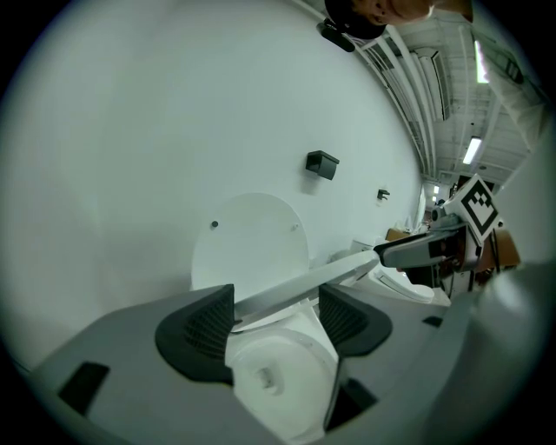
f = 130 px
Let me know the depth of the thin white strip seen at x=291, y=286.
=> Estimated at 87 millimeters.
how far between the thin white strip seen at x=291, y=286 and the spot at pixel x=301, y=149
=> Roughly 764 millimeters.
In this picture, how far from the camera is the spot at pixel x=356, y=247?
=> 903 millimeters, roughly.
Which is the closer of the two, the spot at pixel x=301, y=149 or the spot at pixel x=186, y=178?
=> The spot at pixel x=186, y=178 is nearer the lens.
Which has the lower depth value, the spot at pixel x=267, y=229 or the spot at pixel x=329, y=250?
=> The spot at pixel x=267, y=229 sits closer.
How much distance separates the camera from the spot at pixel x=157, y=182?
=> Close to 417 millimeters.
depth from camera for the spot at pixel x=323, y=219
=> About 923 millimeters from the camera.
